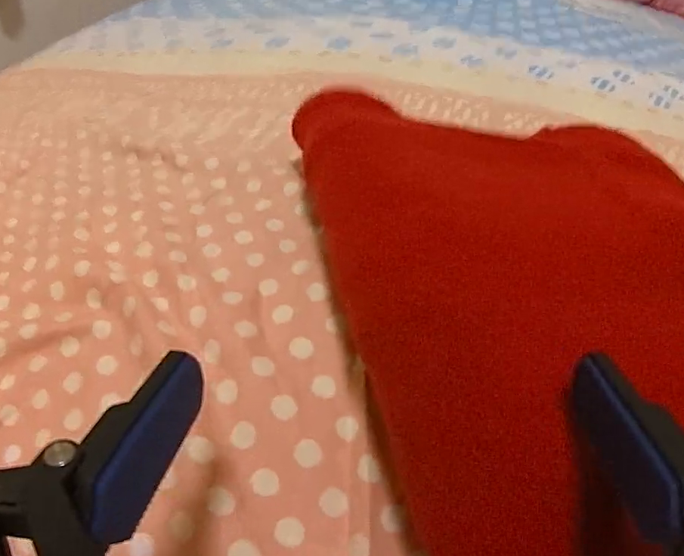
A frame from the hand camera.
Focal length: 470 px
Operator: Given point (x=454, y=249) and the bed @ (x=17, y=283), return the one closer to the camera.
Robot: Point (x=454, y=249)
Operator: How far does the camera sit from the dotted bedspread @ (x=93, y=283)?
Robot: Roughly 8.2 inches
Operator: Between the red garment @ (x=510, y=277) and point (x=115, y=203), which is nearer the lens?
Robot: The red garment @ (x=510, y=277)
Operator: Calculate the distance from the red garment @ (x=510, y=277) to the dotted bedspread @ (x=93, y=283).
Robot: Roughly 7.5 inches
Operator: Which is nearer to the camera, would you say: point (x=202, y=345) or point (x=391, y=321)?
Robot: Point (x=391, y=321)
